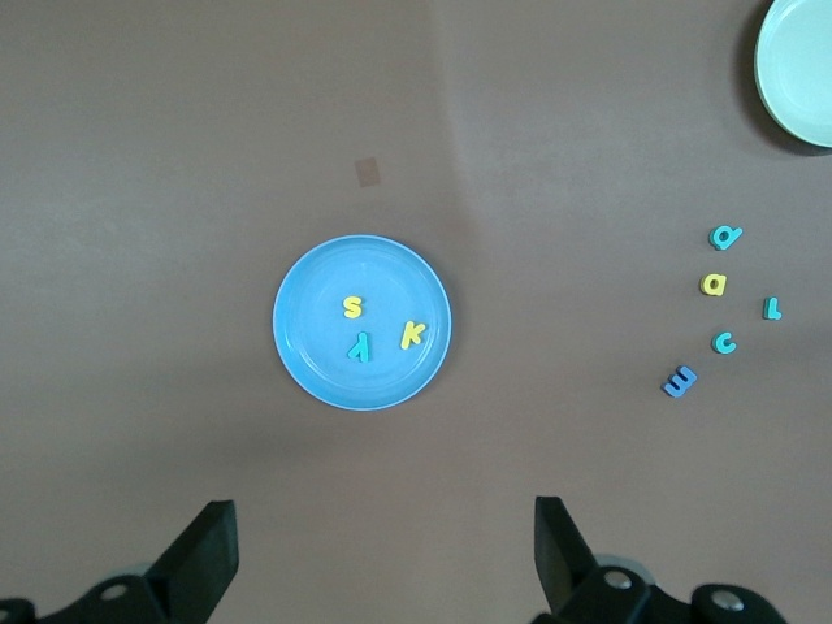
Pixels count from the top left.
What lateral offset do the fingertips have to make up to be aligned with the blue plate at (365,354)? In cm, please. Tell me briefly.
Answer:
Just about 5.3 cm left.
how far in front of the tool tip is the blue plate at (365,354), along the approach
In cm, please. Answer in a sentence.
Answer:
It's 41.8 cm.
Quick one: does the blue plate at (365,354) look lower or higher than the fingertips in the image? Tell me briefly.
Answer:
In the image, the blue plate at (365,354) appears higher than the fingertips.
